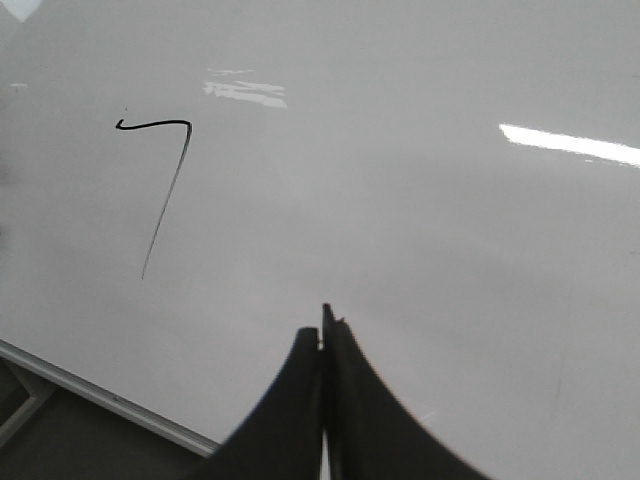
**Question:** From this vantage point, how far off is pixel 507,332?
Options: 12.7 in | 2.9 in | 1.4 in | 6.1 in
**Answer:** 12.7 in

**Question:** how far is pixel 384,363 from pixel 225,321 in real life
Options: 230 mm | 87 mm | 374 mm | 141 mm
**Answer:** 141 mm

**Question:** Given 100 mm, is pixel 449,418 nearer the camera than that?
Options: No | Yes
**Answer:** No

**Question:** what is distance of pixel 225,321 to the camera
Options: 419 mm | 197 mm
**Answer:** 419 mm

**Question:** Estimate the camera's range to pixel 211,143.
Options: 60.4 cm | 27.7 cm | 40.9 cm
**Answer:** 40.9 cm

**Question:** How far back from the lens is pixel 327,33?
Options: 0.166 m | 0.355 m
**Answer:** 0.355 m

